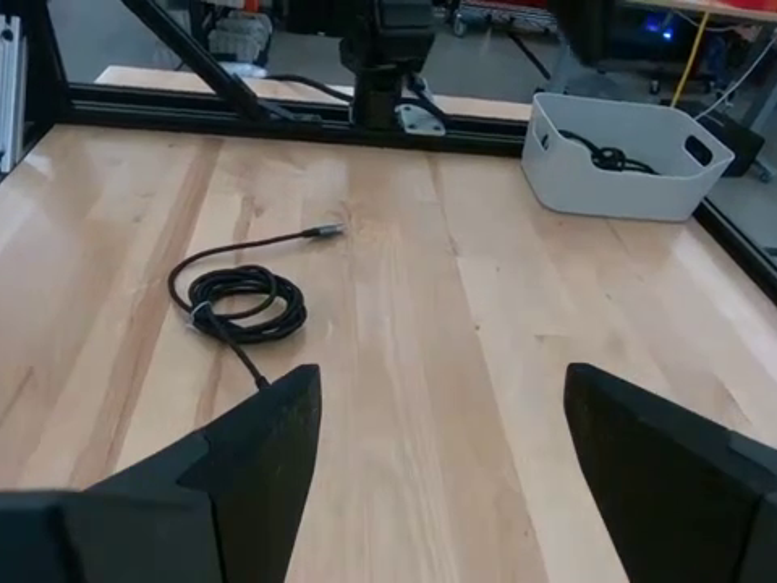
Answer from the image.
<question>the white bin at <649, 130>, width
[1] 5 inches
[2] 2 inches
[3] 8 inches
[4] 3 inches</question>
<answer>3</answer>
